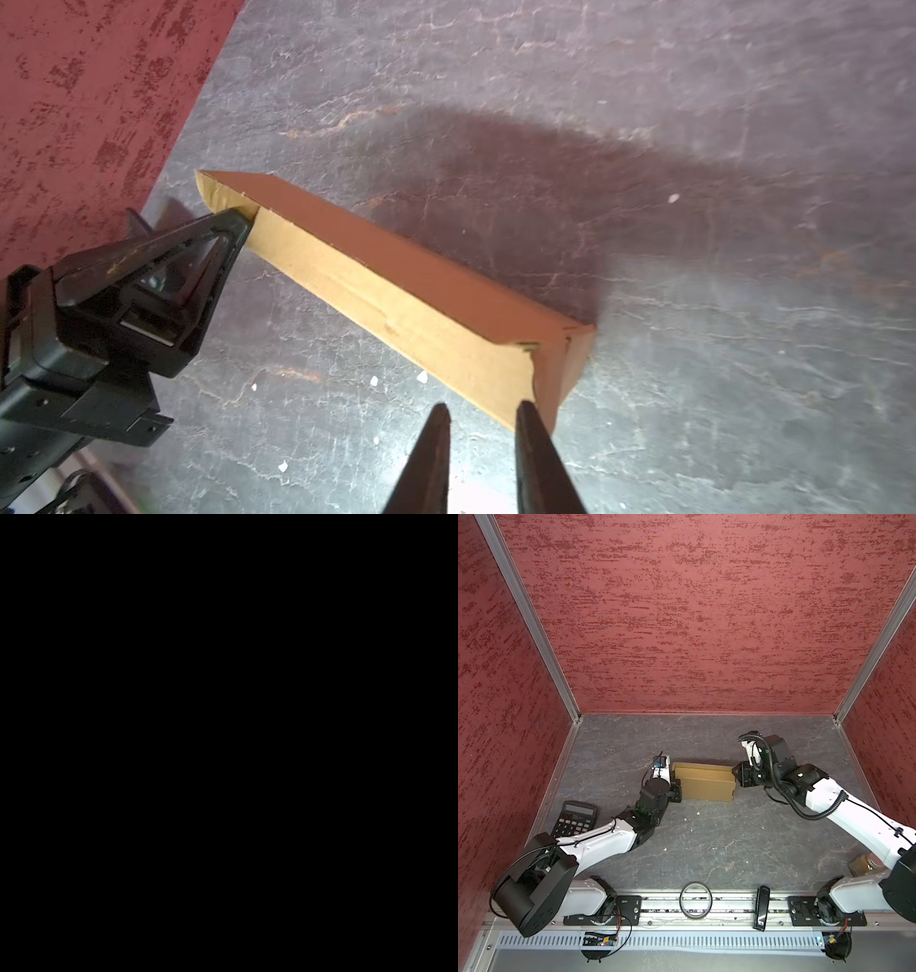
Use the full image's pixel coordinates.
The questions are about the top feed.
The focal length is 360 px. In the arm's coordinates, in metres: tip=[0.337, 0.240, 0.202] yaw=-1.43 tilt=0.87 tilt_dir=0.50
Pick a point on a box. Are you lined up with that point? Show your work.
Box: at (416, 308)
Spot straight below the gripper: (571, 379)
Offset right in the image ≈ -0.043 m
Offset up in the image ≈ 0.033 m
Image right, in the arm's axes = (cos(yaw), sin(yaw)) = (cos(-1.43), sin(-1.43)) = (0.140, -0.990)
Image up, in the arm's axes = (-sin(yaw), cos(yaw)) = (0.990, 0.140)
Move = offset right × image right + offset up × image up = -0.043 × (0.140, -0.990) + 0.033 × (0.990, 0.140) = (0.027, 0.047) m
Target = tip + move = (0.337, 0.240) + (0.027, 0.047) = (0.364, 0.287) m
Distance to move = √(0.027² + 0.047²) = 0.054 m
Lined up (within 0.02 m)? 0.054 ≥ 0.02, so no
